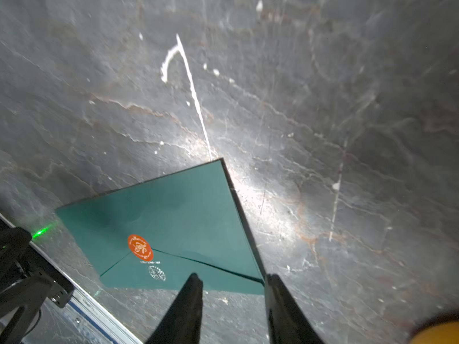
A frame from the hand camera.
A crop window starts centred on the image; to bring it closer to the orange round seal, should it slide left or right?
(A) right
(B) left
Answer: B
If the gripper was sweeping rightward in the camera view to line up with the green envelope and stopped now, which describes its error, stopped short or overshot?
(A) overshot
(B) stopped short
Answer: A
